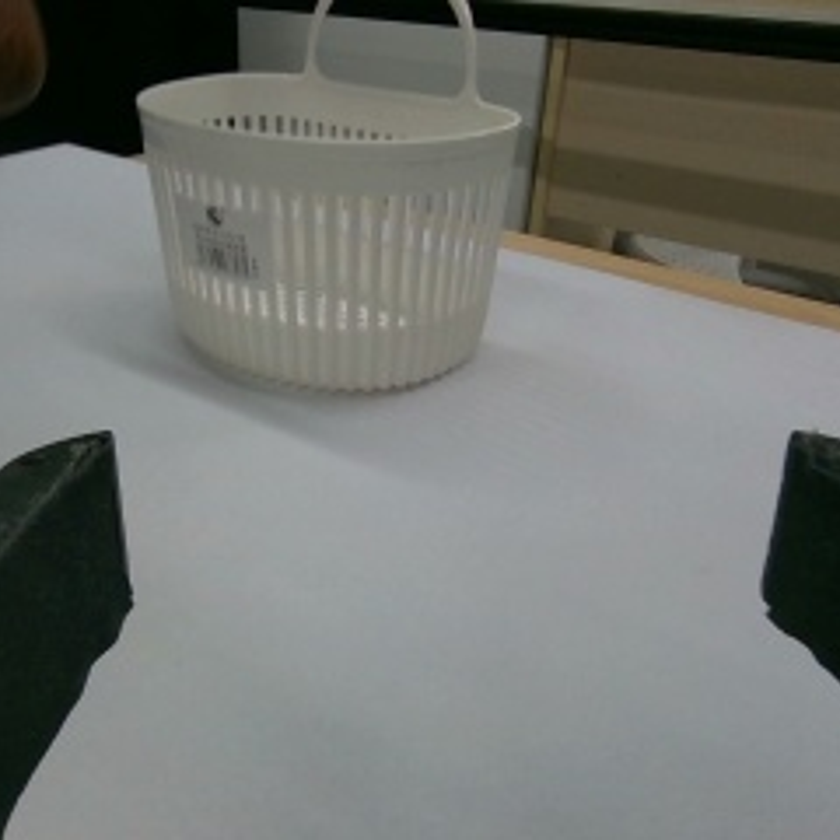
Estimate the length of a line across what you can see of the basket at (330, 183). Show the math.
Real span ≈ 14.1 cm
Edges: (159, 229), (507, 168)
Apparent span = sqrt((507 - 159)^2 + (229 - 168)^2) = 353 px
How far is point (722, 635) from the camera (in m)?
0.208
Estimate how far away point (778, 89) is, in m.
1.199
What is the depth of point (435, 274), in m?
0.290
